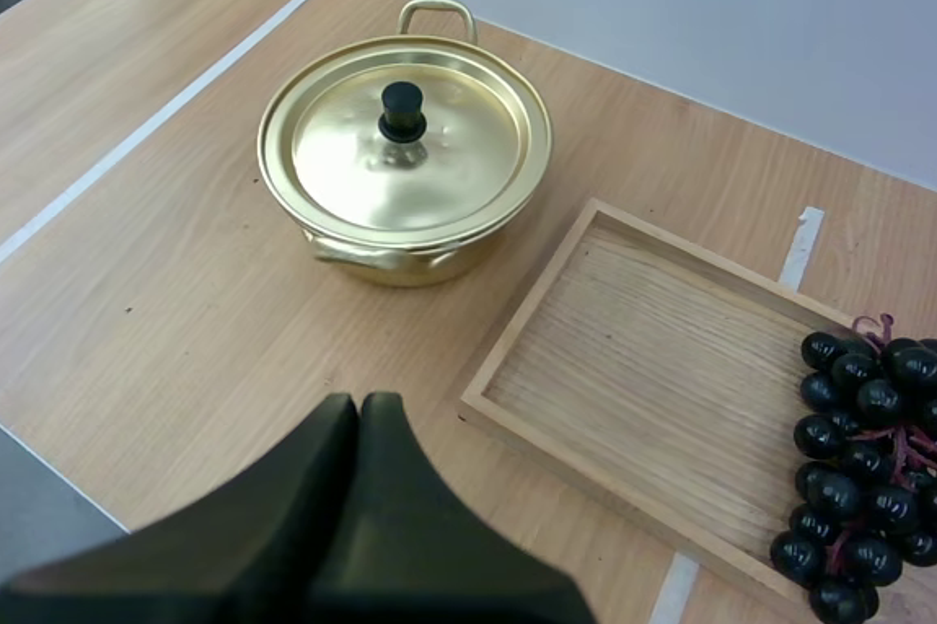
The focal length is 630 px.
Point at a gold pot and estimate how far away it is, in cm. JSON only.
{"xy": [404, 145], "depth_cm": 35.7}
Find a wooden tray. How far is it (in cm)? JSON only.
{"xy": [644, 372], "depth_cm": 35.0}
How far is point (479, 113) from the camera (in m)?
0.378
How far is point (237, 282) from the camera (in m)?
0.396
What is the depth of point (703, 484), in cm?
31.6
